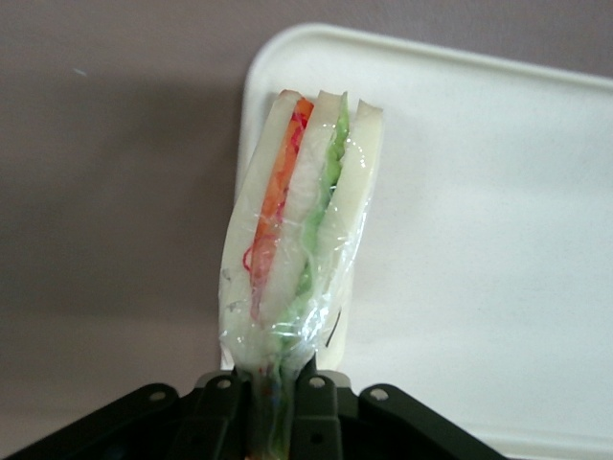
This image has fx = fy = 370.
Where along the depth axis is the cream tray near (479, 241), counting from the camera?
22.5 cm or so.

Tell me: the plastic-wrapped sandwich near (302, 231) or the spot at (200, 328), which is nearer the camera?
The plastic-wrapped sandwich near (302, 231), it seems.

closer one? the spot at (561, 39) / the spot at (465, 407)
Going with the spot at (561, 39).

the spot at (365, 94) or the spot at (298, 281) nearer to camera
The nearer one is the spot at (298, 281).

